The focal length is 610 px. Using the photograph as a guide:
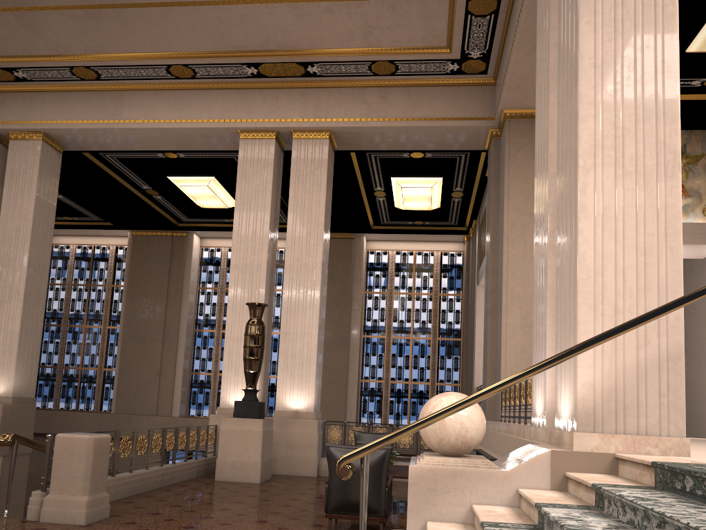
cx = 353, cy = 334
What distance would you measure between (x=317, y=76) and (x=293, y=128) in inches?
39.9

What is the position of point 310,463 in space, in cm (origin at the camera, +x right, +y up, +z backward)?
(-73, -220, -1039)

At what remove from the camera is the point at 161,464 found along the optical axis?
27.6 ft

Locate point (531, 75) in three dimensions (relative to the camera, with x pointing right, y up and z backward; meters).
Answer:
(2.73, 3.95, -9.26)

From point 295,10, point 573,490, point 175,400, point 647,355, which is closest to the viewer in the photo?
point 573,490

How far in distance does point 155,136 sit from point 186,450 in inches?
255

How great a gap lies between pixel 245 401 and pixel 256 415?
29 cm

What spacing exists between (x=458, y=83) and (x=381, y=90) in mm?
1400

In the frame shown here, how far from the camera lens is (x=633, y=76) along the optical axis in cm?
436

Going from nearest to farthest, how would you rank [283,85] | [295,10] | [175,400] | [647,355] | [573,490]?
[573,490], [647,355], [295,10], [283,85], [175,400]

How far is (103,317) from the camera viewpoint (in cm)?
1932

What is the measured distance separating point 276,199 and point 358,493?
295 inches

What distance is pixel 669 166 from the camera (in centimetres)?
425

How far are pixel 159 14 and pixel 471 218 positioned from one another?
926 cm

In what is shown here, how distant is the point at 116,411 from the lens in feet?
59.7

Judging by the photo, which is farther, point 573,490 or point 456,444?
point 456,444

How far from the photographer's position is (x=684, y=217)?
415 inches

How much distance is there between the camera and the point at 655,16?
4.40 metres

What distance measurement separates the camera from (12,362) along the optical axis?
11.6 metres

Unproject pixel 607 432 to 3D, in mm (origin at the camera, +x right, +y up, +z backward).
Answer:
(1703, -653, -4071)

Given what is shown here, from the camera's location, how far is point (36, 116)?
39.3ft

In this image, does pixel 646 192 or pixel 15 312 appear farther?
pixel 15 312
